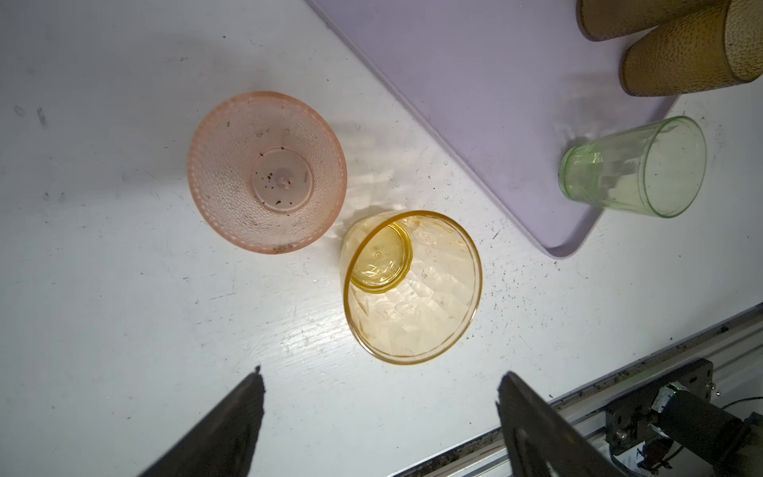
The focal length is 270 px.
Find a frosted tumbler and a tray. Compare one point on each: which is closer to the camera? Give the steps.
Frosted tumbler: at (637, 171), depth ~ 20.5 cm
Tray: at (494, 68), depth ~ 23.8 cm
Comparison: 20.5 < 23.8
Answer: frosted tumbler
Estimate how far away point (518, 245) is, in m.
0.277
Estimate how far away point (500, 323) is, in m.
0.286
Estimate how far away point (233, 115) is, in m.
0.133
